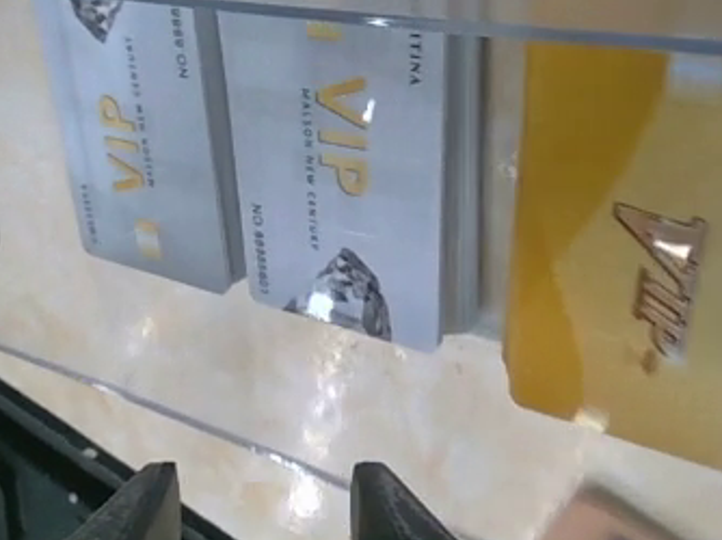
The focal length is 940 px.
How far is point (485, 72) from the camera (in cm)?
18.9
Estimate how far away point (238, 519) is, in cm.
32.8
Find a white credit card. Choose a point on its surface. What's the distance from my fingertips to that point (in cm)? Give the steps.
Where the fingertips would meet: pixel (265, 479), depth ~ 14.9 cm
White credit card: pixel (132, 50), depth ~ 22.0 cm
Ahead = object depth - fingertip depth = 22.0 - 14.9 = 7.1 cm
Right of the fingertips ~ -3.3 cm
Down from the fingertips ~ -9.1 cm
Straight-line distance = sqrt(ahead**2 + right**2 + down**2) = sqrt(7.1**2 + (-3.3)**2 + (-9.1)**2) = 12.0 cm
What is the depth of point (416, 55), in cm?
18.1
